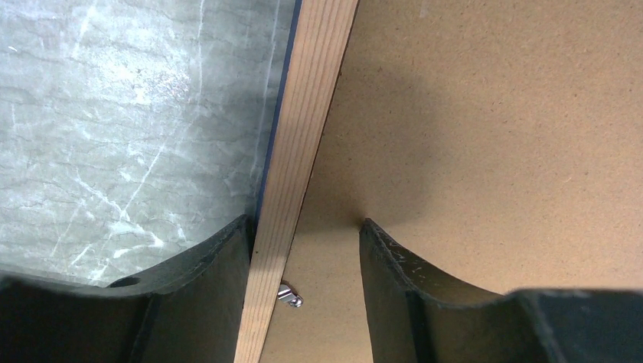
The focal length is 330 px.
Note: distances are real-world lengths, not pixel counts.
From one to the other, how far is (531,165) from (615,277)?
0.122 metres

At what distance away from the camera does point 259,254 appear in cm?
14.8

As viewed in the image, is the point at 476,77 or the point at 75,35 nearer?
the point at 75,35

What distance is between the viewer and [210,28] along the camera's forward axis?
105mm

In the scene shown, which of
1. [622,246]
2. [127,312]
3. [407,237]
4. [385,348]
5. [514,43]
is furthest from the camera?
[622,246]

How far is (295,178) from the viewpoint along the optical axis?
0.134 m

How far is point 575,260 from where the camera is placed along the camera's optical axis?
189mm

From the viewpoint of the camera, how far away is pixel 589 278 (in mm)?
200

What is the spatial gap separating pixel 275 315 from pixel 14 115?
141 millimetres

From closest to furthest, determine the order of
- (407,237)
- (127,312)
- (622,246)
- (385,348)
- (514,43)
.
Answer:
(127,312), (385,348), (514,43), (407,237), (622,246)

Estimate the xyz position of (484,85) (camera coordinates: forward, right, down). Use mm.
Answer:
(127, 63, -37)

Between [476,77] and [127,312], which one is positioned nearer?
[127,312]

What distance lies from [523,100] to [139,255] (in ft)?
0.595

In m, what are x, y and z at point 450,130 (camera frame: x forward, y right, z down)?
(0.136, 0.053, -0.021)

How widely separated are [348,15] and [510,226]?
13.1 centimetres

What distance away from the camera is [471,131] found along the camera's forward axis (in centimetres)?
13.7

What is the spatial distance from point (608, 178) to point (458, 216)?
0.075 m

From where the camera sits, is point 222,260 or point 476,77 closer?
point 222,260

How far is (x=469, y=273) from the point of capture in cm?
18.2

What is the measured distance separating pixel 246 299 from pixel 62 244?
0.085 meters

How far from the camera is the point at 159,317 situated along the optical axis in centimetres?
6.1

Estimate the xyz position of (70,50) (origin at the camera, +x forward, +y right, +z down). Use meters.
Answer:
(0.103, -0.079, -0.041)

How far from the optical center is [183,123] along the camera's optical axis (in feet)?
0.399
